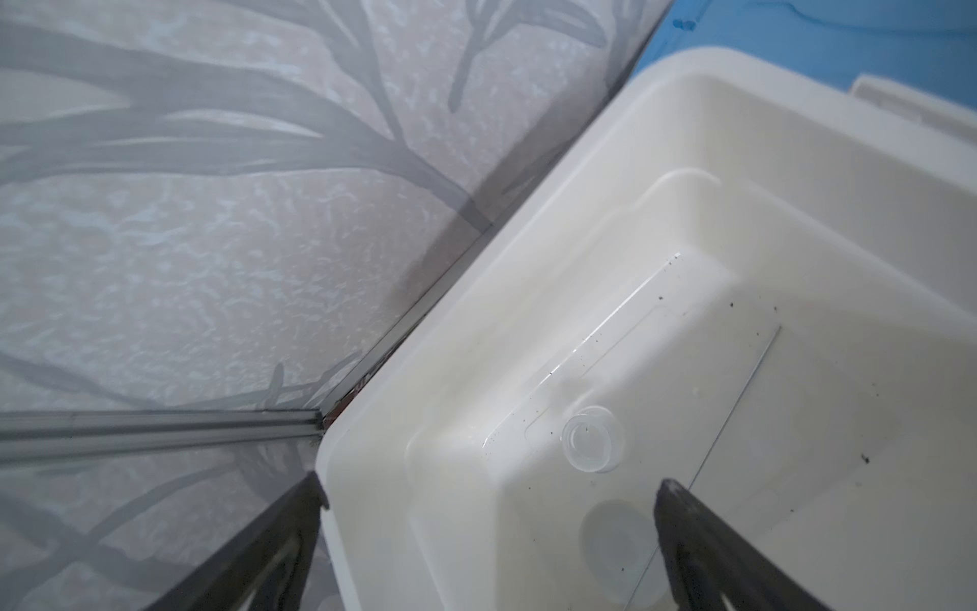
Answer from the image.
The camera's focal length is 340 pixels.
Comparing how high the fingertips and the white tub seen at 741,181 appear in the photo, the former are lower.
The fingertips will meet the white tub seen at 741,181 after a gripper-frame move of 5.7 in right, 2.3 in up and 5.4 in forward.
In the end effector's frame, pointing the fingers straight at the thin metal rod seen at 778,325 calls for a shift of 8.7 in right and 1.6 in down.
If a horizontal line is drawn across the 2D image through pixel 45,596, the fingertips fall above it.
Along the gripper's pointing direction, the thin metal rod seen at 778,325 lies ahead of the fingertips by 6.3 in.
